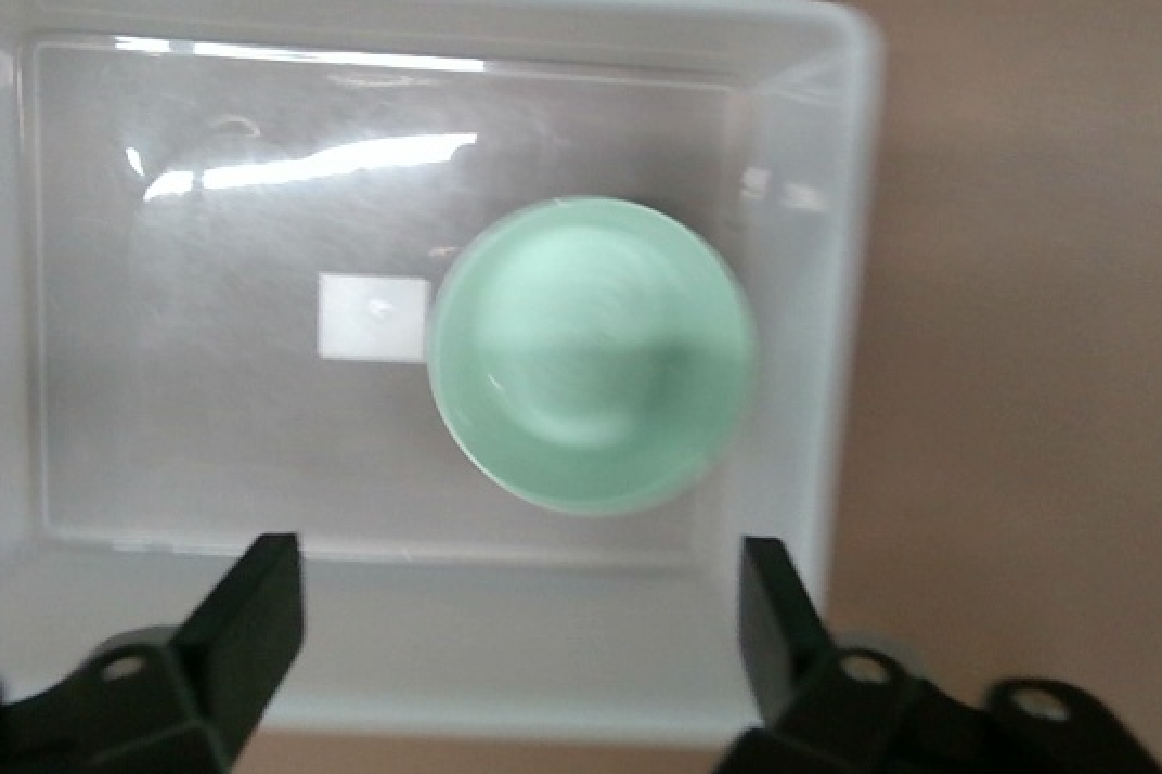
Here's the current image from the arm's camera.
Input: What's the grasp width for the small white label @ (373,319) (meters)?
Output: ~0.046 metres
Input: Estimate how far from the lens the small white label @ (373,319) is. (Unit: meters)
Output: ~0.356 metres
